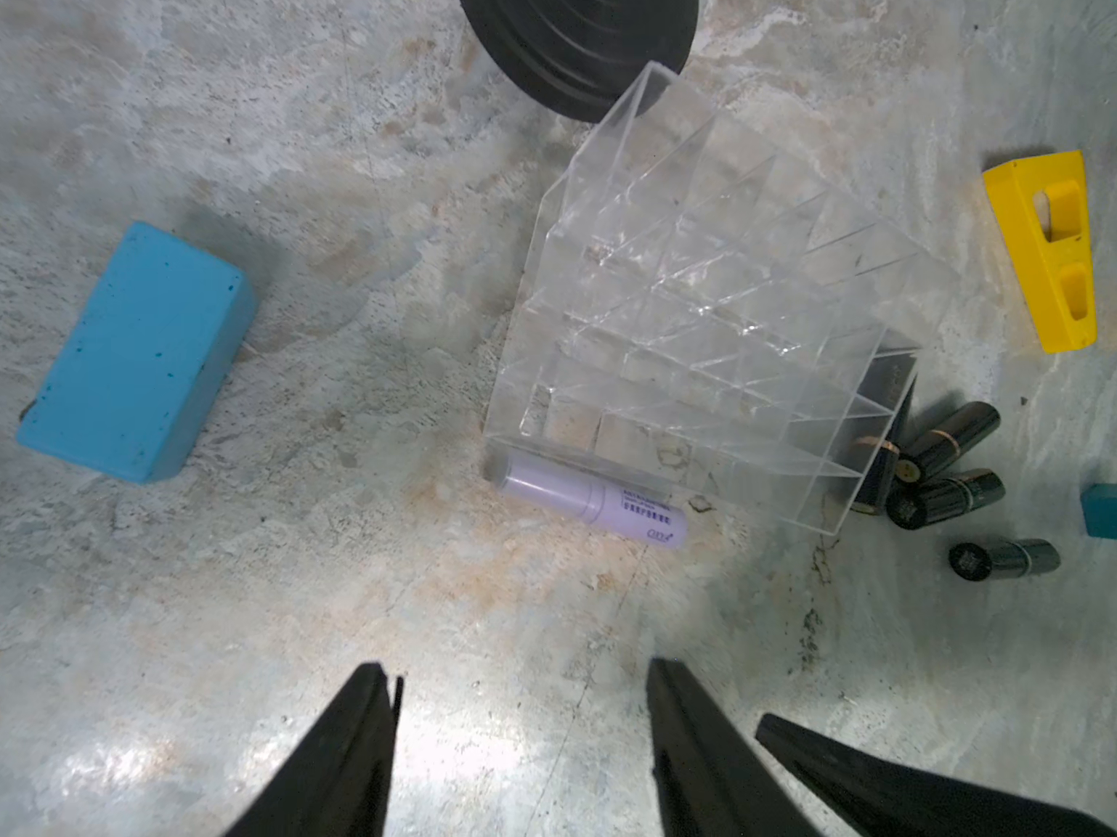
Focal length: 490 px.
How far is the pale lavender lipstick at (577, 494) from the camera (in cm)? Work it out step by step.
True span ≈ 8.4 cm
Edge pixels: (487, 461), (686, 534)
Span in the image = sqrt((686 - 487)^2 + (534 - 461)^2) = 212 px
Distance = focal length * true span / span in the image = 490 * 8.4 / 212 = 19.4 cm
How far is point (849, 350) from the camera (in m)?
0.264
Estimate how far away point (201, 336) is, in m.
0.127
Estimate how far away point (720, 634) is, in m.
0.221
